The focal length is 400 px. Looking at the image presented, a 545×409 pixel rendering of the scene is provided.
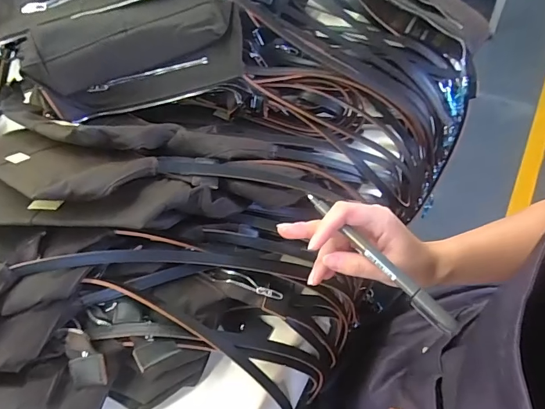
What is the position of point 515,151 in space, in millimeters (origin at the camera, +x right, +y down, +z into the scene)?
(1225, -269, 2022)

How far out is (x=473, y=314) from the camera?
0.491 metres

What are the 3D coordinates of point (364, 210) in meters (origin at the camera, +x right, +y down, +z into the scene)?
(0.076, 0.005, 0.331)

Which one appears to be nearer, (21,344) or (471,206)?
(21,344)

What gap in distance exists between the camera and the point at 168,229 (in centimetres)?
40.3

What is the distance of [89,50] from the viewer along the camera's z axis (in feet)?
1.479

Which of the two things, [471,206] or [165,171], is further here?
[471,206]

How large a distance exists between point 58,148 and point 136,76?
122mm

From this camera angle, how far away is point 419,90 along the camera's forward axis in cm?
57.9

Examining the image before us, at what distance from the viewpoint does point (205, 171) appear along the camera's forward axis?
1.321 feet

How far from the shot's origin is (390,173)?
52.5 cm

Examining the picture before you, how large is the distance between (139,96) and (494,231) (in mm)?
423

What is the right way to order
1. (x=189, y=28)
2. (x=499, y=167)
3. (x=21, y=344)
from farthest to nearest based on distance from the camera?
(x=499, y=167), (x=189, y=28), (x=21, y=344)

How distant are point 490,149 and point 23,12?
2037 millimetres

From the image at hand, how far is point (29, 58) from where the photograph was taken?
0.447 m

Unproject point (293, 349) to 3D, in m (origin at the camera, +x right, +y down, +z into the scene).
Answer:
(0.022, 0.147, 0.407)

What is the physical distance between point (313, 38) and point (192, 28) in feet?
0.678

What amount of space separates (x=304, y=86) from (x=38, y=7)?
333mm

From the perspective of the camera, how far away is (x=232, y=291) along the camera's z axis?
392 mm

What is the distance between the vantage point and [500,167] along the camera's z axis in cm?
208.0

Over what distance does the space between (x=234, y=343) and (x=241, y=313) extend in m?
0.046

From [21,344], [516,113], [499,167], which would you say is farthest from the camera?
[499,167]

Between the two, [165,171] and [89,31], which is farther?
[89,31]
